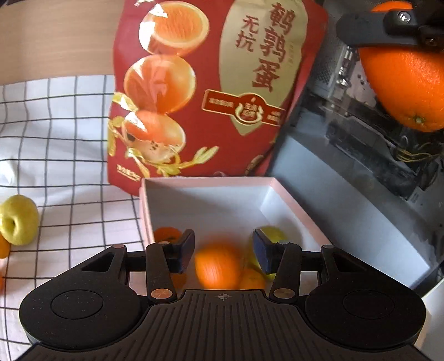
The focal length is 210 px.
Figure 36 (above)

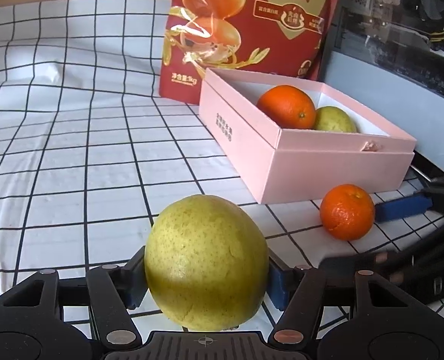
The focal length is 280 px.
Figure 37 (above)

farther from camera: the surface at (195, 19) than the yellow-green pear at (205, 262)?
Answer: yes
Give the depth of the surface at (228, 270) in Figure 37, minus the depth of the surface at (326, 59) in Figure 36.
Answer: -6.5 in
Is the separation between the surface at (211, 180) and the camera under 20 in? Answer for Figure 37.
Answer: yes
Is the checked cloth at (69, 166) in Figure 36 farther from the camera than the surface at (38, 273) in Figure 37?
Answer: yes
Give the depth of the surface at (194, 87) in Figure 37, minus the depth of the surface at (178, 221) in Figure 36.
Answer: 5.2 in
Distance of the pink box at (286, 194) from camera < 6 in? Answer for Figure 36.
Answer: no
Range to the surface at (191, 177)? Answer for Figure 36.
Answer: 10.8 in
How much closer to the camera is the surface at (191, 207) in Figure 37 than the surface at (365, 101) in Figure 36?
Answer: 3.7 in
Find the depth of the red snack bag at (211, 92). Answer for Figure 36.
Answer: 8.8 in
